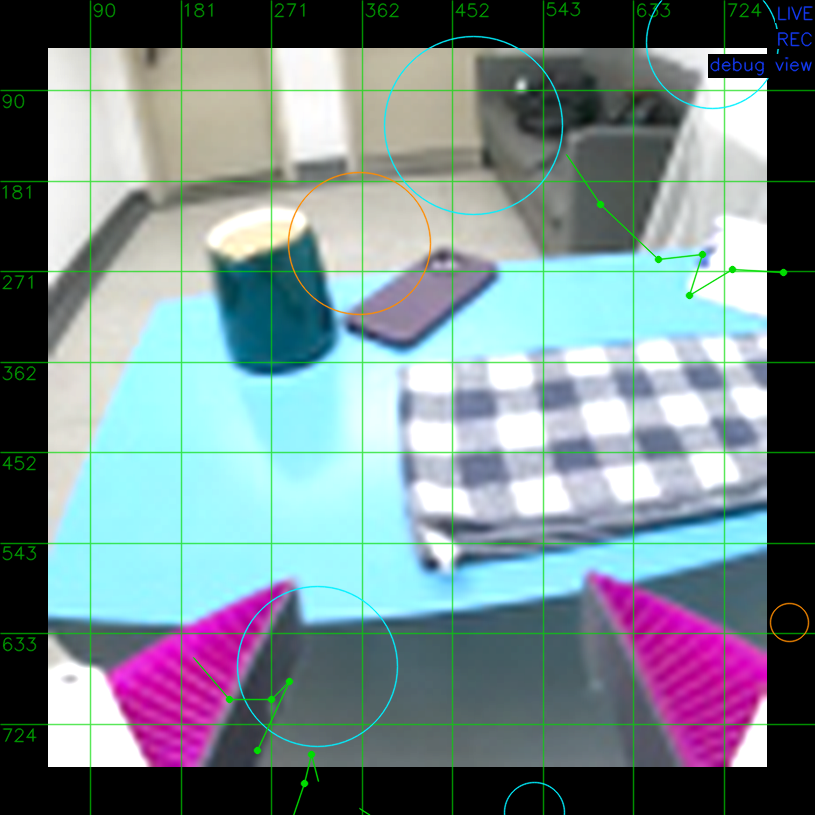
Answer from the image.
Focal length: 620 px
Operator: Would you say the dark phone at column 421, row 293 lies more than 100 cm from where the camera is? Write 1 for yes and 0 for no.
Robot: 0
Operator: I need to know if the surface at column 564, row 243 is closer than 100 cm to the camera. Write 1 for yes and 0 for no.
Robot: 0
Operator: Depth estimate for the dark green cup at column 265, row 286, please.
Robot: about 48.9 cm
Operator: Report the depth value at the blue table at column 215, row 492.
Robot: about 43.2 cm
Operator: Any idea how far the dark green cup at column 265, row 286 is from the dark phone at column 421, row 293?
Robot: about 17.3 cm
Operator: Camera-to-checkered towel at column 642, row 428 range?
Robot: about 42.8 cm
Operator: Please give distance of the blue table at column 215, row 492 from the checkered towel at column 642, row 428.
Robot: about 31.0 cm
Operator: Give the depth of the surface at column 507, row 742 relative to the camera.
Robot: about 52.3 cm
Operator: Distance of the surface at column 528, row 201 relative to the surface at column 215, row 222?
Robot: about 184.2 cm
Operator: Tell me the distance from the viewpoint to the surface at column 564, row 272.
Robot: about 64.0 cm
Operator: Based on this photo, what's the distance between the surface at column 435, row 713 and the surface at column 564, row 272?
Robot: about 45.5 cm
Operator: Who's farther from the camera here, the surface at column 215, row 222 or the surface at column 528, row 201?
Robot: the surface at column 215, row 222
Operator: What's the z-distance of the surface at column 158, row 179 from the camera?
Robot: about 359.1 cm
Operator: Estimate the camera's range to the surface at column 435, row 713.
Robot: about 45.9 cm
